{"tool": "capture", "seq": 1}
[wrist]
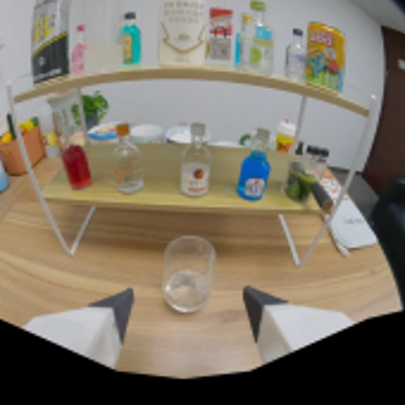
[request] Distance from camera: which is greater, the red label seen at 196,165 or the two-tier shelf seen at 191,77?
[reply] the red label
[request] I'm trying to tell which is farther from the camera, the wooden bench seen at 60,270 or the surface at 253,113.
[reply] the surface at 253,113
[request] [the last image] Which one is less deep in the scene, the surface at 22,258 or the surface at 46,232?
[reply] the surface at 22,258
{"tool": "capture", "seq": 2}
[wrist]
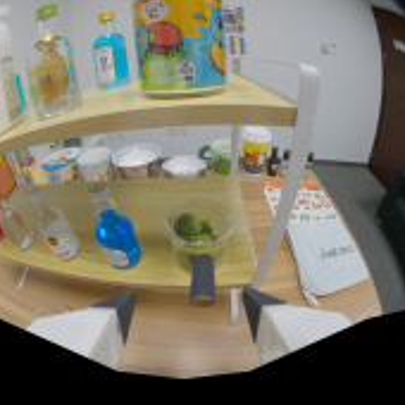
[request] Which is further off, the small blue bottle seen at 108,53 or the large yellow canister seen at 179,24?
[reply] the small blue bottle
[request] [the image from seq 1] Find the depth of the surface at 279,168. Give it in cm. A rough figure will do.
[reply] 38 cm
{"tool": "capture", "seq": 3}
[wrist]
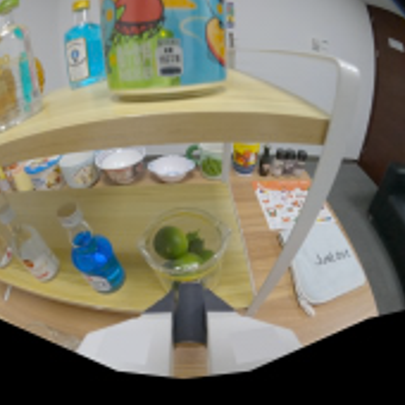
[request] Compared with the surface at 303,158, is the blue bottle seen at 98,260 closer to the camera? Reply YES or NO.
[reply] YES
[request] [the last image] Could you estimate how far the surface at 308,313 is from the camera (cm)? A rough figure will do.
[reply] 29 cm
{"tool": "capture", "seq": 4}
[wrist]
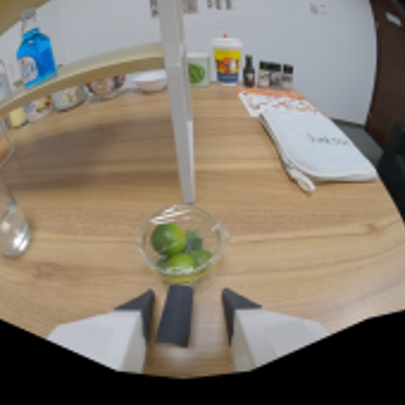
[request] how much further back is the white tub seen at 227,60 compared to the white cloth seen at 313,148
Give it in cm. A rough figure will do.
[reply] 18 cm
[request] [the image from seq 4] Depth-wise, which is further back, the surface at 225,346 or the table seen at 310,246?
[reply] the table seen at 310,246
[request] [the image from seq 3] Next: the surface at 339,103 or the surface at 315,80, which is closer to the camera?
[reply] the surface at 339,103
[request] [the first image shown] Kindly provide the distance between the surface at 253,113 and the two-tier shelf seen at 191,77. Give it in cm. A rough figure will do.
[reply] 200 cm
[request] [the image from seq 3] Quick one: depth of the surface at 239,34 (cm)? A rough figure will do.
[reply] 132 cm
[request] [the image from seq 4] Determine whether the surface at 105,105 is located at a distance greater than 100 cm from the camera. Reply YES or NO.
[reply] NO
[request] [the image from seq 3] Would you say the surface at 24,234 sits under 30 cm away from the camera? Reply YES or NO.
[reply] YES
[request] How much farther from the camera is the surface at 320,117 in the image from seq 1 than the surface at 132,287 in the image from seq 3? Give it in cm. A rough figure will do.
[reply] 175 cm
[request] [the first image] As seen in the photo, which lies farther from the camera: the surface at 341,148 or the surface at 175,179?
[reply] the surface at 341,148
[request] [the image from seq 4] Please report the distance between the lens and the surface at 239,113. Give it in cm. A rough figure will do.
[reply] 40 cm
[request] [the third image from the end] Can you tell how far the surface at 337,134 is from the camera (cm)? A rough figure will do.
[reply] 194 cm
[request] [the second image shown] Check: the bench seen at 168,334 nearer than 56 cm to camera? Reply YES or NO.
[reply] YES
